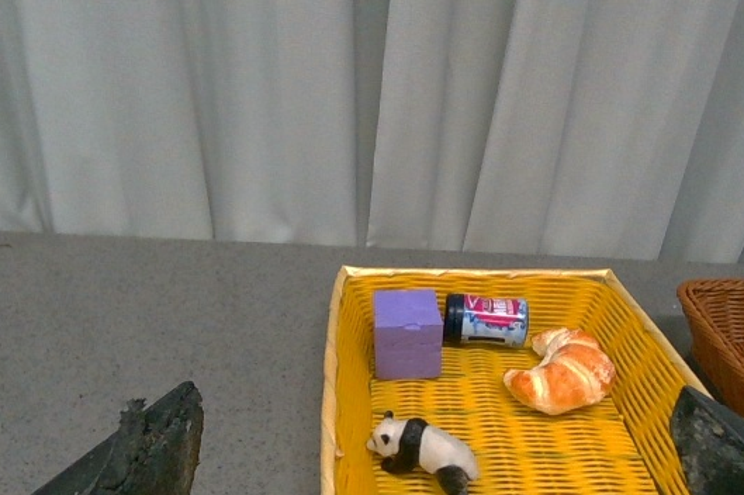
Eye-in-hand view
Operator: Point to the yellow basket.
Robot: <336, 421>
